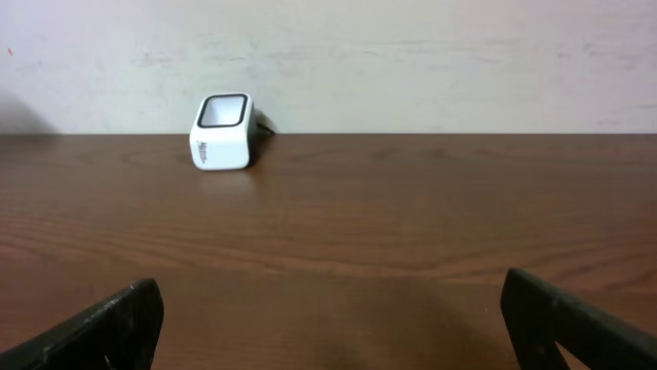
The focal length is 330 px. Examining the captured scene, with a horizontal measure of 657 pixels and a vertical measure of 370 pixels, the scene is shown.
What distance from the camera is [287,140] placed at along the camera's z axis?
1.985 ft

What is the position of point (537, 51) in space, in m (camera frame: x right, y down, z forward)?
(0.326, -0.202, 0.508)

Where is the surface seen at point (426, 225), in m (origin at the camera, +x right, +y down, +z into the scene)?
(0.114, 0.047, 0.376)

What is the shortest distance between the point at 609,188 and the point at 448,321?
31.3 centimetres

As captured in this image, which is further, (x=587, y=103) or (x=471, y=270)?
(x=587, y=103)

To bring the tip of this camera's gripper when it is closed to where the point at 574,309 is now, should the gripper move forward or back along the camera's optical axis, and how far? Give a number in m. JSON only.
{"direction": "back", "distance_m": 0.027}

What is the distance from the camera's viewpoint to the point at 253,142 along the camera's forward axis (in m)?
0.540

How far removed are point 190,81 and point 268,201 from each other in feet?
1.042

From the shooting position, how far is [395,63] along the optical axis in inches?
21.28

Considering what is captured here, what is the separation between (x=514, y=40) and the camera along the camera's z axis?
0.504 m

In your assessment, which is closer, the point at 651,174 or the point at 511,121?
the point at 651,174

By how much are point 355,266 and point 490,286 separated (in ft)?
0.403

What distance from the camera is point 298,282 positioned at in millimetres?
317

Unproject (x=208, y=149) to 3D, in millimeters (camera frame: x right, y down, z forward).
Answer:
(-174, -51, 498)

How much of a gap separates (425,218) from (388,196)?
6.0 cm

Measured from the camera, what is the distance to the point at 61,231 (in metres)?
0.408

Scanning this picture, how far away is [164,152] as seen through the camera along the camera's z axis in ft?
1.943

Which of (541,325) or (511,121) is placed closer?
(541,325)

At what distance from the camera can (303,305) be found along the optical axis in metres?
0.294

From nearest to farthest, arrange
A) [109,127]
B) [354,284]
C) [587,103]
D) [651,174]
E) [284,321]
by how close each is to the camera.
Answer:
[284,321], [354,284], [651,174], [587,103], [109,127]

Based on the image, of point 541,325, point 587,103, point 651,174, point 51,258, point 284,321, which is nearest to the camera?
point 541,325

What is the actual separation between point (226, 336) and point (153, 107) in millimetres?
522

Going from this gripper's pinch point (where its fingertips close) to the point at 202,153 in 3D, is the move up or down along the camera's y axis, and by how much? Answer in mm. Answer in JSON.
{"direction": "up", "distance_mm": 80}

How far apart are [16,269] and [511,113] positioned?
71.0 centimetres

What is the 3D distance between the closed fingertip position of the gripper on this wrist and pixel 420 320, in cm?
21.1

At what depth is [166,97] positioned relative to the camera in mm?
626

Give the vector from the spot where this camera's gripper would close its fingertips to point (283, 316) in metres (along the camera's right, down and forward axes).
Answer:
(-0.035, 0.079, 0.190)
